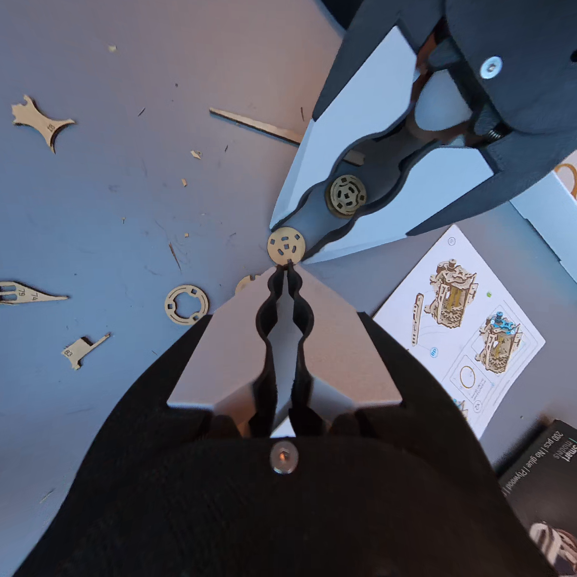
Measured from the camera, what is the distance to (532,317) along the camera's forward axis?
0.21 metres

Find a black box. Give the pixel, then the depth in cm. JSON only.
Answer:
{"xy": [546, 499], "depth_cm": 18.1}

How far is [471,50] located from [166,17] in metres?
0.16

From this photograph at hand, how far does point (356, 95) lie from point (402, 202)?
5.0 cm

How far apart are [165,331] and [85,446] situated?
0.09 m

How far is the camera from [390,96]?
98 millimetres

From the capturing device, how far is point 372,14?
0.09 metres

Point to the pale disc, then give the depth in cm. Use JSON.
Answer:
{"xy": [286, 246], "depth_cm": 16.3}

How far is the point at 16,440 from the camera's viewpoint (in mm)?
141

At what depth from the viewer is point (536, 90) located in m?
0.08

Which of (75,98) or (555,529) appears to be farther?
(555,529)

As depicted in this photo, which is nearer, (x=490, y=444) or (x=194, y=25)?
(x=194, y=25)

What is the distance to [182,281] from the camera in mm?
153

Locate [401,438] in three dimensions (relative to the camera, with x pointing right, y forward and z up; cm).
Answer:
(2.6, 5.7, -3.5)

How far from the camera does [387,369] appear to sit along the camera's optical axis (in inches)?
2.89

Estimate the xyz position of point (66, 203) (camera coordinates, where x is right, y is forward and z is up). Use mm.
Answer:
(-126, 137, 48)

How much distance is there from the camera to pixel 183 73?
144 mm

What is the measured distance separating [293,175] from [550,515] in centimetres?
29.6

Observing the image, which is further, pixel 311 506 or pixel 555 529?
pixel 555 529
